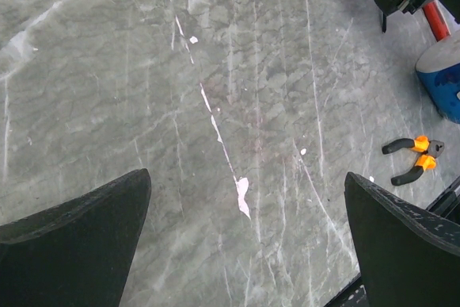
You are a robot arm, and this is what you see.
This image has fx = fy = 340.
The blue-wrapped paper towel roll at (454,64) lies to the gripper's right.
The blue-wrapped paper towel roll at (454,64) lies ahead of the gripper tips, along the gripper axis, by 28.3 centimeters.
